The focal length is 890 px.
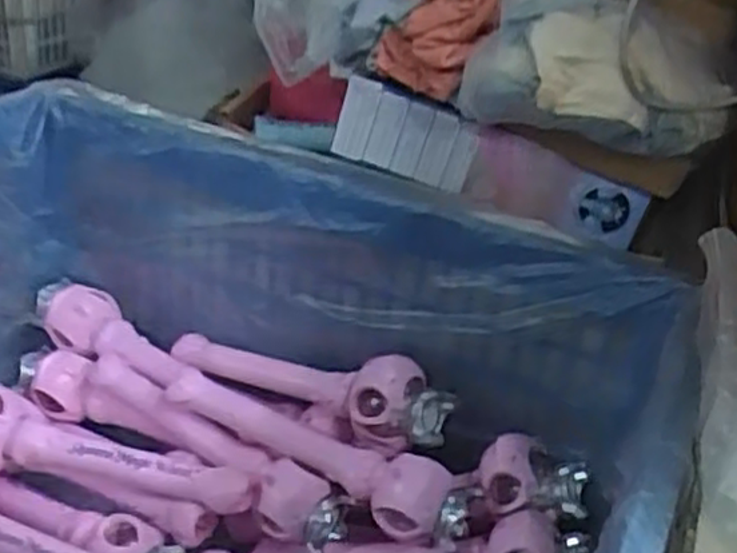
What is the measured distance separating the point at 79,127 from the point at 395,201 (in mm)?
382

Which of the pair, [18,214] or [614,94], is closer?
[614,94]

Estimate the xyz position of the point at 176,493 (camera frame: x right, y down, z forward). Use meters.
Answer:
(-0.198, 0.225, 0.915)

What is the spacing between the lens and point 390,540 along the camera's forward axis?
926 mm

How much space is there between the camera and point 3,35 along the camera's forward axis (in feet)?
5.703

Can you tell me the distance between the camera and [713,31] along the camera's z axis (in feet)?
2.749

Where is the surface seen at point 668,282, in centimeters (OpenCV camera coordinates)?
(28.2, 0.6, 82.8)

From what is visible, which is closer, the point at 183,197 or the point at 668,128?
the point at 668,128

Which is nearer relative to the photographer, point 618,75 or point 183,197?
point 618,75

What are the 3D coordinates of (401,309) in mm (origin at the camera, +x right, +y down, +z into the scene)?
(35, 35, 944)

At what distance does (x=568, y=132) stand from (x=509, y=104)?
66 mm

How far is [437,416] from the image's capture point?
94.2cm

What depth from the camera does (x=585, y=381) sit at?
91.8 centimetres

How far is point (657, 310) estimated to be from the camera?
2.772 feet

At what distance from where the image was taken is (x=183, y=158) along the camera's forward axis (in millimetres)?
968

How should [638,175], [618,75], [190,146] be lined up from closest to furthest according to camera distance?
[618,75], [638,175], [190,146]

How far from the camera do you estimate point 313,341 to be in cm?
102.0

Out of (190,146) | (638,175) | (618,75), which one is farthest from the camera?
(190,146)

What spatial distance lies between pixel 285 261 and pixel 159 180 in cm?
17.1

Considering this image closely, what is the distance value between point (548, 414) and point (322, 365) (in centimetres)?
26.6

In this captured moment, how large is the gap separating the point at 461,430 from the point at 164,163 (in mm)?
443

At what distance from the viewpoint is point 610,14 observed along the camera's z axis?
0.788 m

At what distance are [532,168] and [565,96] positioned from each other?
135 mm
